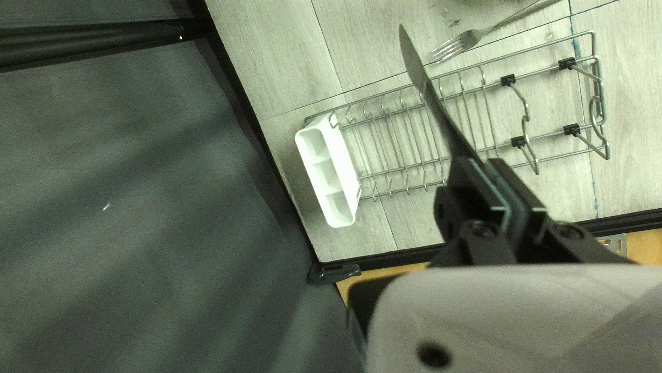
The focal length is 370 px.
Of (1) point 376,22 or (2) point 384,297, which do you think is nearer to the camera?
(2) point 384,297

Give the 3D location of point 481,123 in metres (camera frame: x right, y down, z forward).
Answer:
(0.223, -0.092, 0.543)

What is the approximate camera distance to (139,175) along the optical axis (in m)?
0.459

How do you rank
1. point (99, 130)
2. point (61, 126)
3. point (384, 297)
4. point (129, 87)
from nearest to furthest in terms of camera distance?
point (384, 297) → point (61, 126) → point (99, 130) → point (129, 87)

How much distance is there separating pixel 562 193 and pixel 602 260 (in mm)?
530

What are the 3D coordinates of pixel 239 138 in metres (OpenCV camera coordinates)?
(-0.159, -0.085, 0.662)

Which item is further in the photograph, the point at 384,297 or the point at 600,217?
the point at 600,217

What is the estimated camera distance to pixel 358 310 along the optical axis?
96mm

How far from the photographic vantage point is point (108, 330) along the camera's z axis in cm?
36.4

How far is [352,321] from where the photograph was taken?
0.331ft

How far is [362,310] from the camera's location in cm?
9.5

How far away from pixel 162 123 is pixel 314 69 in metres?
0.234

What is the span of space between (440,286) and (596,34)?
1.770 ft

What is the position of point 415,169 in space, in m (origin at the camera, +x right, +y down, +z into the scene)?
(0.141, -0.028, 0.599)

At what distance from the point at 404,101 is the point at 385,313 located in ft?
1.696

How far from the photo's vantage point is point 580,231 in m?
0.114

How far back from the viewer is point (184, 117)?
56.3 cm

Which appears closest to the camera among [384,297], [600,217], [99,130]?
[384,297]

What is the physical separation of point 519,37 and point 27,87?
0.573 meters

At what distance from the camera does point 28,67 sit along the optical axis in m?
0.381

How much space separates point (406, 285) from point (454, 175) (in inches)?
3.36

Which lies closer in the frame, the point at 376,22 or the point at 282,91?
the point at 376,22

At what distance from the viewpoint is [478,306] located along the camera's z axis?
0.073m
